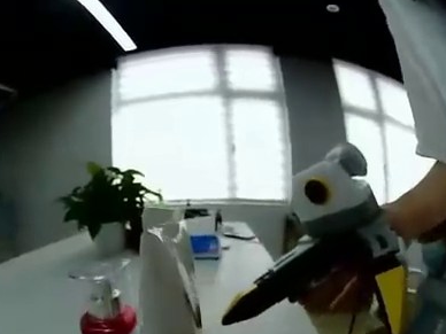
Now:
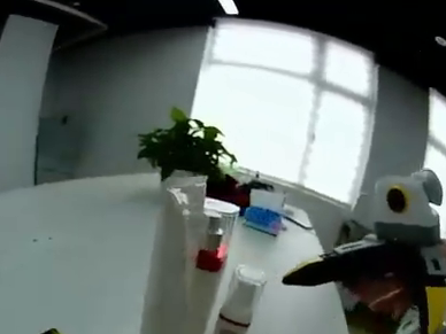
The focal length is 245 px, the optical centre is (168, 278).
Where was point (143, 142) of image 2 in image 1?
[67, 204]
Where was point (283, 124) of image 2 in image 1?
[201, 145]
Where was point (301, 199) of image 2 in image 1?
[237, 211]
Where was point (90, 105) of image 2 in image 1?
[15, 176]
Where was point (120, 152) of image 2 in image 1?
[53, 217]
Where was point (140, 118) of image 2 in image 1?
[64, 179]
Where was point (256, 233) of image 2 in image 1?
[199, 262]
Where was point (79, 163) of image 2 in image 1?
[17, 239]
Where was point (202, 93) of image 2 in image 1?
[118, 138]
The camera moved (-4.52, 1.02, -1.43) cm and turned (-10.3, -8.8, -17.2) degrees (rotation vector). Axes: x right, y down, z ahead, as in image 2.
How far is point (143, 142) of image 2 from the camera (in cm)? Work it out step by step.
Match in image 1: (67, 204)
Lens distortion: too large to triangulate
Estimated depth: about 87.0 cm
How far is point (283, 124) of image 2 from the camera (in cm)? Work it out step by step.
Match in image 1: (201, 145)
Lens distortion: too large to triangulate
Estimated depth: about 165.8 cm
